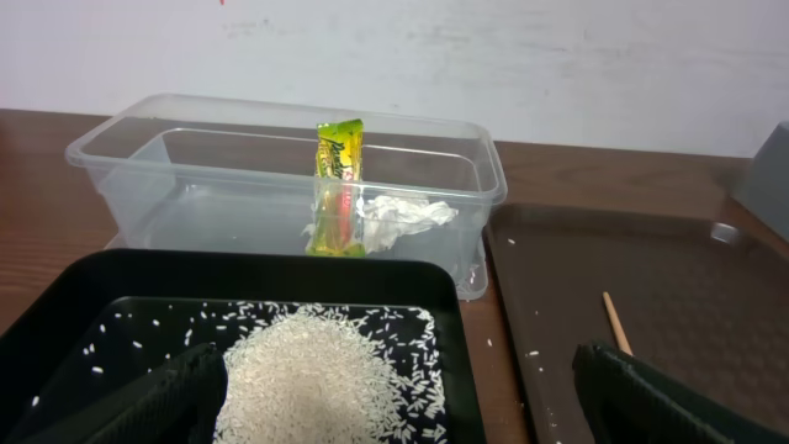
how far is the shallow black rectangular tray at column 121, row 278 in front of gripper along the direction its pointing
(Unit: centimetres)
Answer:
18 cm
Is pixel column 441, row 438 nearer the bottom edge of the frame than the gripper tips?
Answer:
yes
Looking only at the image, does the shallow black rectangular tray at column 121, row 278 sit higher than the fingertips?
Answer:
yes
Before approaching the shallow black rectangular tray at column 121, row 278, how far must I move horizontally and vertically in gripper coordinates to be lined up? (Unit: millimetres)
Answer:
206 mm to the left; 96 mm down
